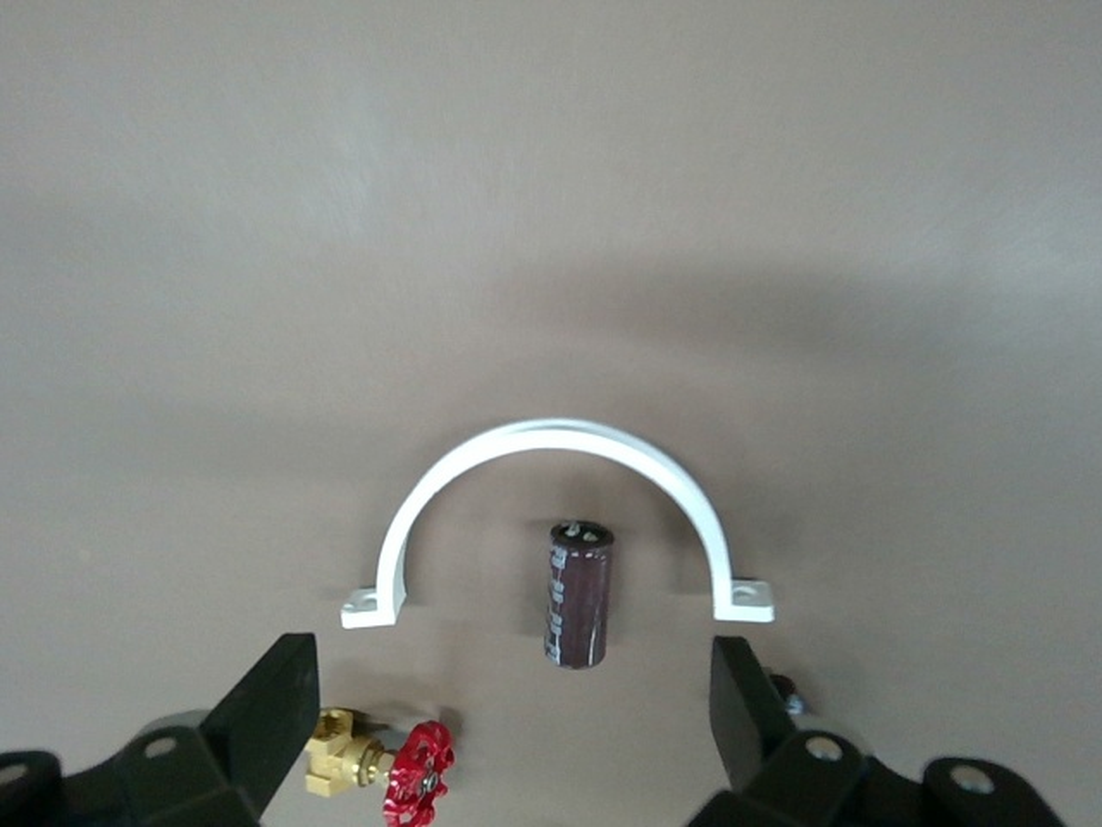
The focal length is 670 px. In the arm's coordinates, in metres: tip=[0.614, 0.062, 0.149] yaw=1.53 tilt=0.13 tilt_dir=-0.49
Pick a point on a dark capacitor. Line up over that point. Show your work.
Dark capacitor: pixel (579, 591)
Spot straight below the gripper: (552, 486)
Gap right in the picture ≈ 0.013 m
Gap up in the picture ≈ -0.042 m
Picture right, in the arm's axes = (cos(yaw), sin(yaw)) = (cos(1.53), sin(1.53)) = (0.041, 0.999)
Picture up, in the arm's axes = (-sin(yaw), cos(yaw)) = (-0.999, 0.041)
Move = gap right × picture right + gap up × picture up = 0.013 × (0.041, 0.999) + (-0.042) × (-0.999, 0.041) = (0.042, 0.011) m
Target = tip + move = (0.614, 0.062) + (0.042, 0.011) = (0.656, 0.073) m
Length of the move = √(0.042² + 0.011²) = 0.043 m
Lined up already (within 0.02 m)? 0.043 ≥ 0.02, so no
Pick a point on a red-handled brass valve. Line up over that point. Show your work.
Red-handled brass valve: pixel (391, 765)
Spot straight below the gripper: (552, 486)
Gap right in the picture ≈ -0.076 m
Gap up in the picture ≈ -0.125 m
Picture right, in the arm's axes = (cos(yaw), sin(yaw)) = (cos(1.53), sin(1.53)) = (0.041, 0.999)
Picture up, in the arm's axes = (-sin(yaw), cos(yaw)) = (-0.999, 0.041)
Move = gap right × picture right + gap up × picture up = -0.076 × (0.041, 0.999) + (-0.125) × (-0.999, 0.041) = (0.122, -0.081) m
Target = tip + move = (0.614, 0.062) + (0.122, -0.081) = (0.736, -0.019) m
Length of the move = √(0.122² + (-0.081)²) = 0.146 m
Lined up already (within 0.02 m)? 0.146 ≥ 0.02, so no
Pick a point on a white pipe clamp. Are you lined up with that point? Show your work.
White pipe clamp: pixel (551, 440)
Spot straight below the gripper: (552, 486)
Gap right in the picture ≈ 0.002 m
Gap up in the picture ≈ 0.028 m
Picture right, in the arm's axes = (cos(yaw), sin(yaw)) = (cos(1.53), sin(1.53)) = (0.041, 0.999)
Picture up, in the arm's axes = (-sin(yaw), cos(yaw)) = (-0.999, 0.041)
Move = gap right × picture right + gap up × picture up = 0.002 × (0.041, 0.999) + 0.028 × (-0.999, 0.041) = (-0.028, 0.003) m
Target = tip + move = (0.614, 0.062) + (-0.028, 0.003) = (0.586, 0.065) m
Length of the move = √((-0.028)² + 0.003²) = 0.028 m
Lined up (within 0.02 m)? 0.028 ≥ 0.02, so no
